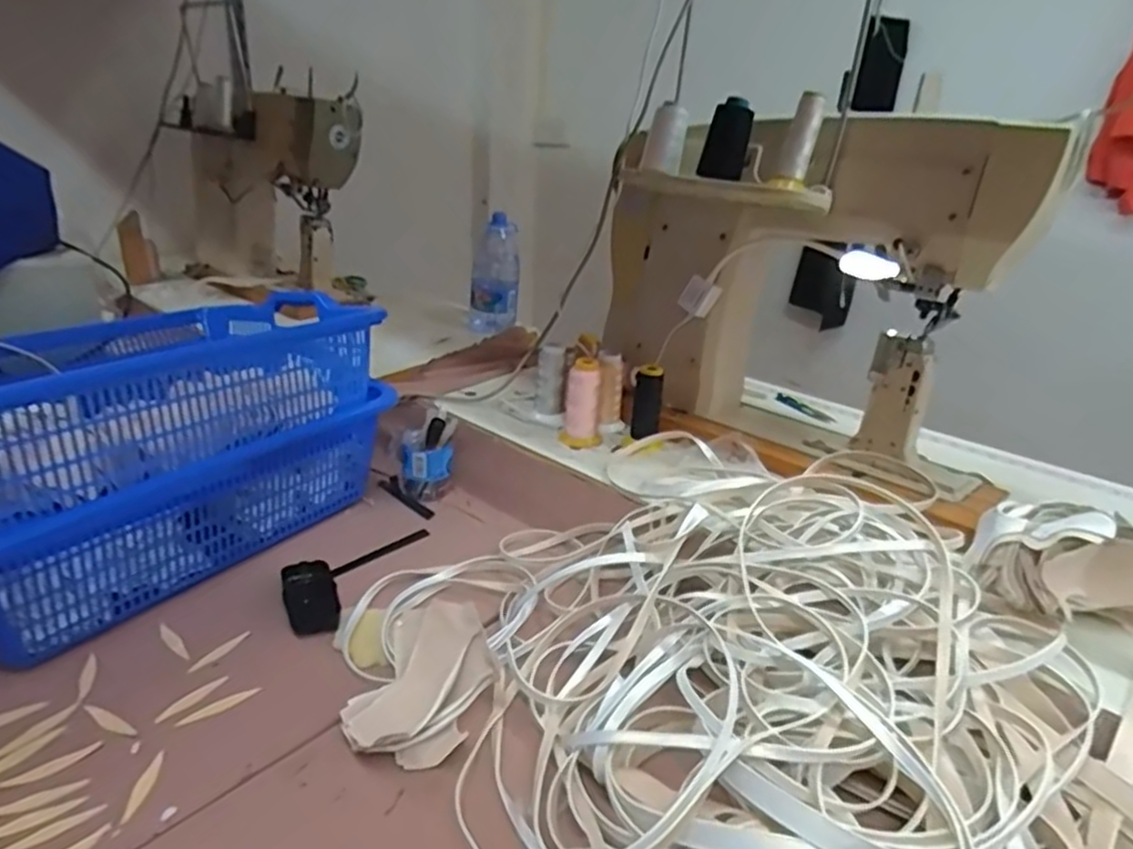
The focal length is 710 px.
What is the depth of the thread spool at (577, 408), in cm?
101.1
